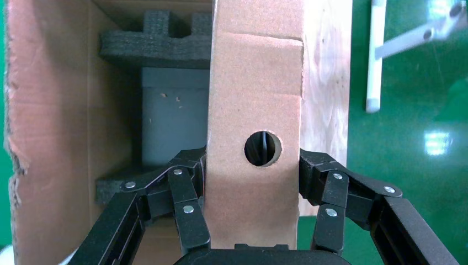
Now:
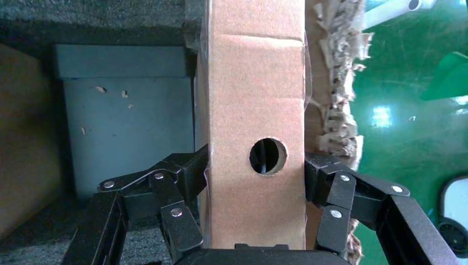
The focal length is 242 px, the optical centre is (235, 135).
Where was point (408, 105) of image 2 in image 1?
[444, 127]
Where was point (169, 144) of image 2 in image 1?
[203, 135]
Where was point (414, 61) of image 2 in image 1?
[452, 84]
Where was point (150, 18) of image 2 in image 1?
[197, 54]
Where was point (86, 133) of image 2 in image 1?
[152, 123]
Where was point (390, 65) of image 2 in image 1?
[424, 87]
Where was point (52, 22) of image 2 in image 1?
[145, 57]
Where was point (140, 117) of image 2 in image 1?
[186, 115]
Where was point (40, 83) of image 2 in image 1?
[129, 89]
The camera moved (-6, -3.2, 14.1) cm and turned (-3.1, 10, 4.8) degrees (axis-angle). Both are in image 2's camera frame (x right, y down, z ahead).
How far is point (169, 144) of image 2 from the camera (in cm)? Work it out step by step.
Same point in image 1: (203, 135)
Lens distortion: small
Corrected for the turn = (203, 135) rotated by (3.1, -10, -4.8) degrees = (158, 126)
Shift in y = 126 − 144 = -18 px
Pixels from centre = 126 − 135 = -9 px
Depth = (focal length × move down − pixels from centre × move ahead) / shift = (242 × (-3.2) − (-9) × 14.1) / (-18) = (-774.4 − (-126.9)) / (-18) = -647.5 / (-18) = 36.0 cm
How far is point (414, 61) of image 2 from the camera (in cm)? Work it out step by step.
Same point in image 1: (452, 84)
Lens distortion: small
Corrected for the turn = (452, 84) rotated by (3.1, -10, -4.8) degrees = (383, 63)
Shift in x = 383 − 414 = -31 px
Pixels from centre = 383 − 235 = 148 px
Depth = (focal length × move right − pixels from centre × move ahead) / shift = (242 × (-6) − 148 × 14.1) / (-31) = (-1452 − 2086.8) / (-31) = -3538.8 / (-31) = 114.2 cm
